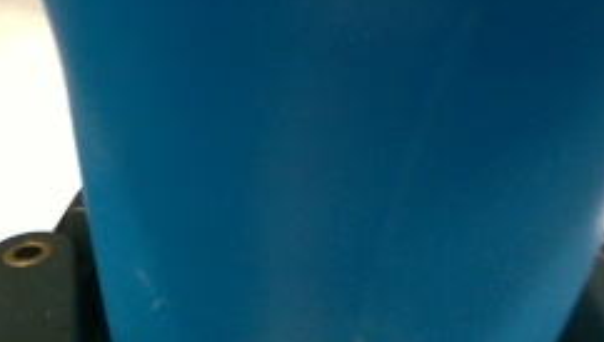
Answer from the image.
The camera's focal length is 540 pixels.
Input: Could you estimate how much farther the surface at (33, 143) is from the camera than the surface at (248, 6)? A rough figure will do. Write numbers in words.
Output: twenty-three centimetres
Input: From where this photo was taken, how far away is the surface at (165, 290)? A rough figure will do. Write numbers in words.
Output: six centimetres
Input: What depth does the camera see the surface at (51, 121) at? A rough figure will do. Write numbers in words.
Output: twenty-eight centimetres
Input: is the camera less than 2 centimetres away from the surface at (168, 28)
Output: no
Input: Give me the range from the camera to the surface at (51, 200). A rough figure will do. Write numbers in words.
Output: twenty-five centimetres
